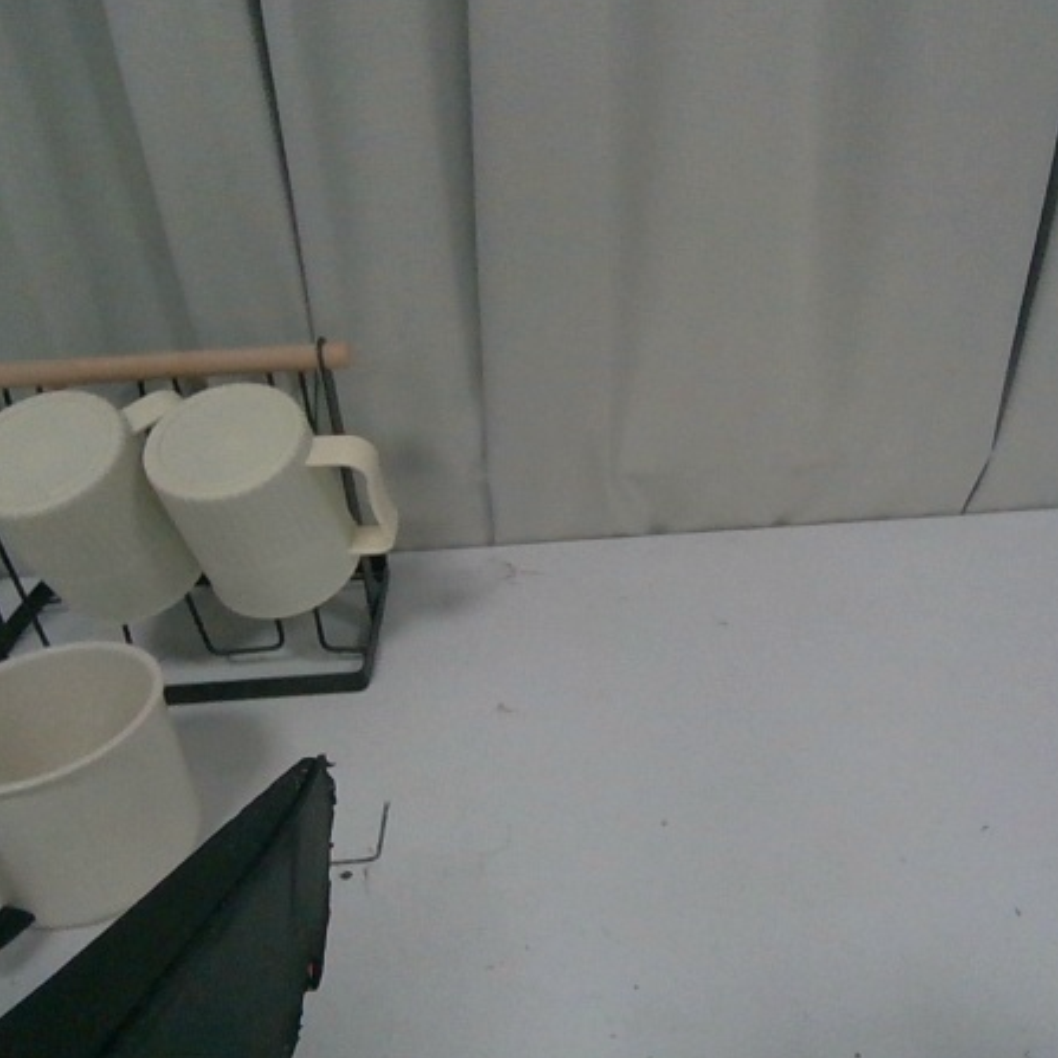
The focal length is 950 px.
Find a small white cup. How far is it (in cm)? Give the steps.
Pixel: (235, 462)
Endpoints: (216, 389), (337, 590)
Size in pixels = √((337 − 216)² + (590 − 389)²) = 235 px
Physical size ≈ 11.7 cm
Depth = focal length × physical size / size in pixels = 950 × 11.7 / 235 = 47.3 cm
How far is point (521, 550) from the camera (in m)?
0.656
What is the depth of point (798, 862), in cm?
42.0
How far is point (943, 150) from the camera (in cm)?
51.7
